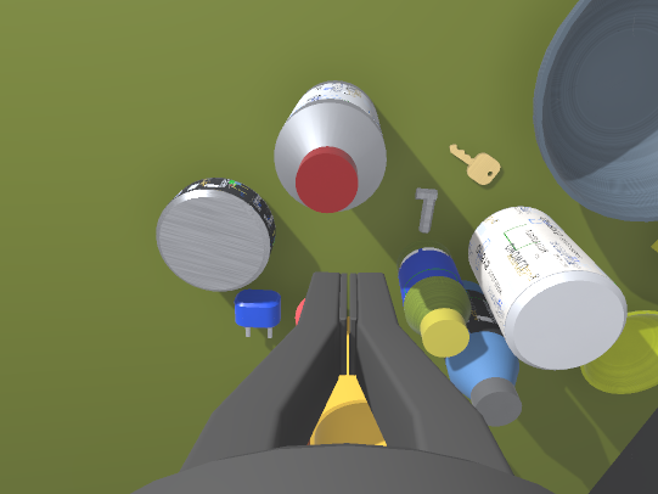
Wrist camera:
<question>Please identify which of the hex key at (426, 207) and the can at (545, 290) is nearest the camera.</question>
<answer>The can</answer>
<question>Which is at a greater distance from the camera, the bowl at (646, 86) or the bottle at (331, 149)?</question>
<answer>The bowl</answer>
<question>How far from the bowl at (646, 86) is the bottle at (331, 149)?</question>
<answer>247 mm</answer>
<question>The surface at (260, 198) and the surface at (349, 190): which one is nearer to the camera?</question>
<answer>The surface at (349, 190)</answer>
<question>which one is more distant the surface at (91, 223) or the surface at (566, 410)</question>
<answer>The surface at (566, 410)</answer>
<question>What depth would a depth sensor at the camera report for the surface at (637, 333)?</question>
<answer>407 mm</answer>
